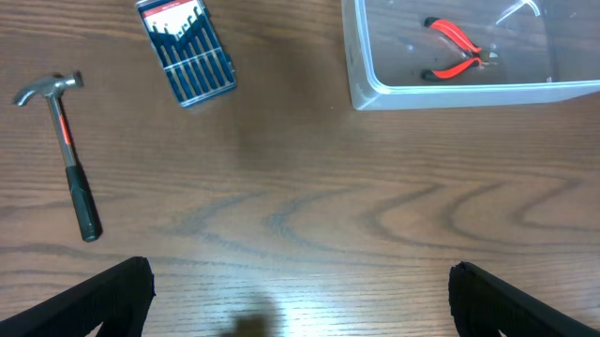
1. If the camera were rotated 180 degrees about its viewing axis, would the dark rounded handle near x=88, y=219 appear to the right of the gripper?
Yes
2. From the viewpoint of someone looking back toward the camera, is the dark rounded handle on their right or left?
Right
